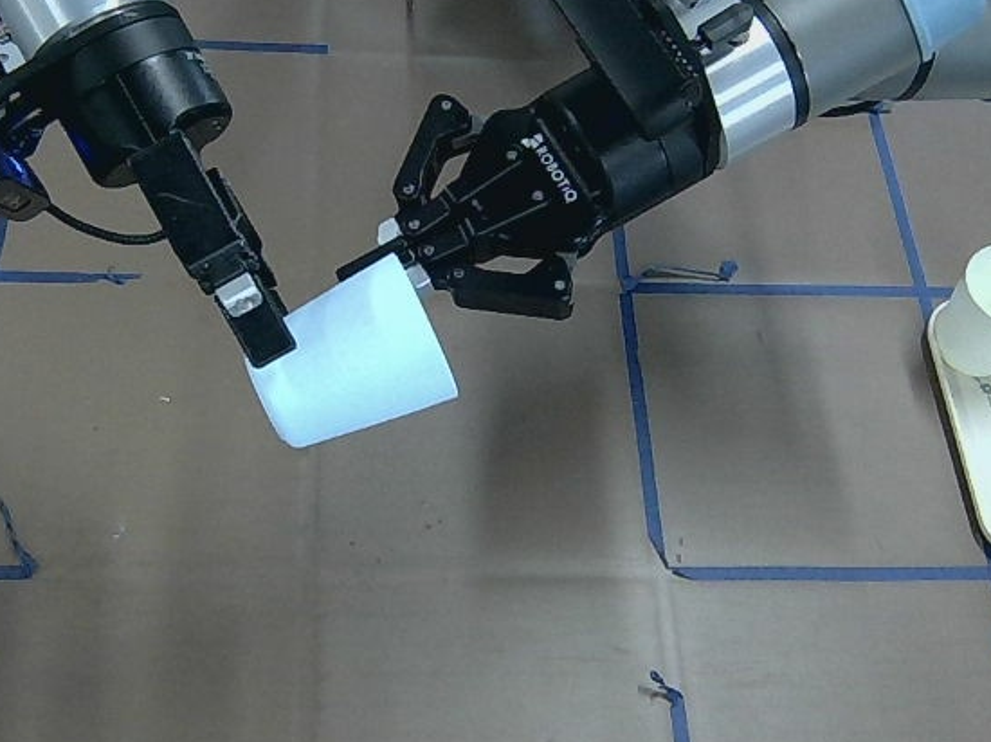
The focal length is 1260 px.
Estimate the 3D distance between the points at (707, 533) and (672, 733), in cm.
14.4
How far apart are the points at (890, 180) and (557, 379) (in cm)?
35.1
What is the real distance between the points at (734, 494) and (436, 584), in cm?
22.7
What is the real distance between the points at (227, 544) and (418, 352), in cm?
34.5
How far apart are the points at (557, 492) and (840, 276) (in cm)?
30.5
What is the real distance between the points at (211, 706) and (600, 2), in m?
0.50
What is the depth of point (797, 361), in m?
0.96
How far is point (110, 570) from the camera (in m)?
0.85
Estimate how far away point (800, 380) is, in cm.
94.8
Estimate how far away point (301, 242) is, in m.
0.99
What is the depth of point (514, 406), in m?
0.93
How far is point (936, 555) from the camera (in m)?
0.88
